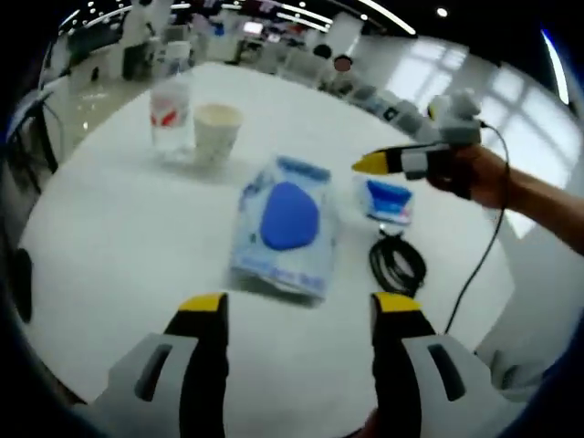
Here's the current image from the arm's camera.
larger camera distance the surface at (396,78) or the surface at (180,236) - the surface at (396,78)
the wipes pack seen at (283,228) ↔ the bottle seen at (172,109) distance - 206 millimetres
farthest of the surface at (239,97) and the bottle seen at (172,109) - the surface at (239,97)
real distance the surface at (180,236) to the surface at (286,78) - 2274 millimetres
